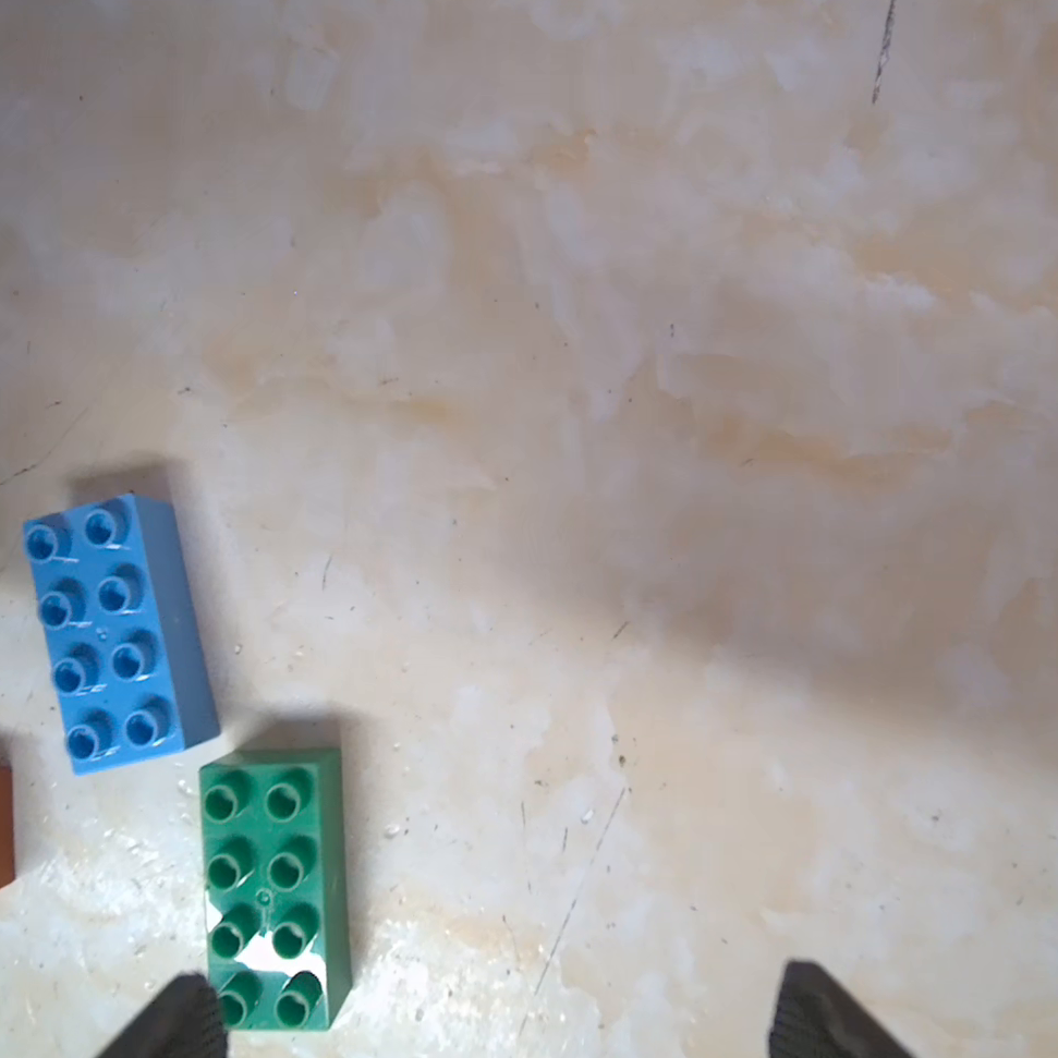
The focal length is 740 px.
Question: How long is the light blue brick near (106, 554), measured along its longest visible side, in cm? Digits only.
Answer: 6.3

